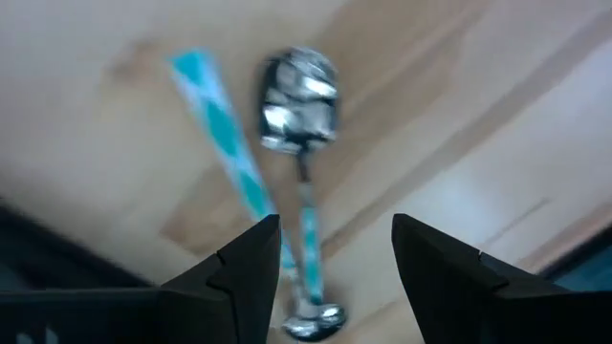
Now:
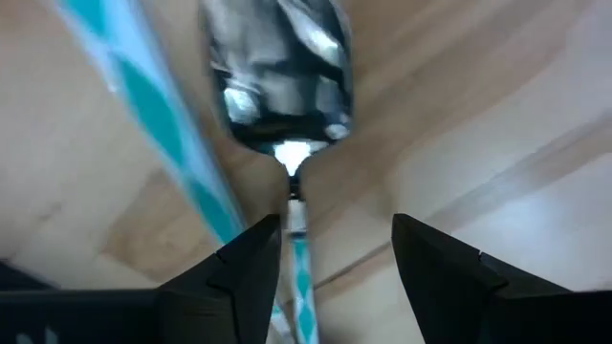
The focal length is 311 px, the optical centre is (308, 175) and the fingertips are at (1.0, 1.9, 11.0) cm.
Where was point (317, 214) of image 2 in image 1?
[320, 190]
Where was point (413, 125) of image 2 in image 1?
[373, 129]
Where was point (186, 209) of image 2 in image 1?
[231, 194]
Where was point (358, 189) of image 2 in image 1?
[345, 171]
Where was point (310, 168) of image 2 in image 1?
[314, 159]
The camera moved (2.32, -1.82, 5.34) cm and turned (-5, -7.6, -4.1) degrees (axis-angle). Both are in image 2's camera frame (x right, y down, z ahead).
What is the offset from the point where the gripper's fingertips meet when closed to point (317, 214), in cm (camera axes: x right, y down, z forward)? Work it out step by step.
Same point in image 1: (320, 190)
Lens distortion: small
Corrected for the turn = (320, 190) rotated by (5, 7.6, 4.1) degrees = (362, 165)
Disparity in y = 165 - 214 = -49 px
Pixels from centre = 165 - 175 = -10 px
Depth = (focal length * move down - pixels from centre * move ahead) / disparity = (311 * (-1.82) - (-10) * 5.34) / (-49) = (-566.02 - (-53.4)) / (-49) = -512.62 / (-49) = 10.5 cm
Right of the camera = (x - centre x) * depth / focal length = (317 - 308) * 10.5 / 311 = 0.3 cm
Down from the camera = (y - centre y) * depth / focal length = (214 - 175) * 10.5 / 311 = 1.3 cm
Offset = (right, down, depth) - fingertips = (0.3, 1.3, 10.5) - (1.0, 1.9, 11.0) = (-0.7, -0.6, -0.5) cm
Is that point where the fingertips would close? yes
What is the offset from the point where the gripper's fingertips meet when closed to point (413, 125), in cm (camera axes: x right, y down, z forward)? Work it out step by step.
Same point in image 1: (373, 129)
Lens distortion: small
Corrected for the turn = (373, 129) rotated by (5, 7.6, 4.1) degrees = (423, 105)
Disparity in y = 105 - 125 = -20 px
Pixels from centre = 105 - 175 = -70 px
Depth = (focal length * move down - pixels from centre * move ahead) / disparity = (311 * (-1.82) - (-70) * 5.34) / (-20) = (-566.02 - (-373.8)) / (-20) = -192.22 / (-20) = 9.6 cm
Right of the camera = (x - centre x) * depth / focal length = (413 - 308) * 9.6 / 311 = 3.2 cm
Down from the camera = (y - centre y) * depth / focal length = (125 - 175) * 9.6 / 311 = -1.5 cm
Offset = (right, down, depth) - fingertips = (3.2, -1.5, 9.6) - (1.0, 1.9, 11.0) = (2.2, -3.4, -1.4) cm
Is that point where the fingertips would close? no
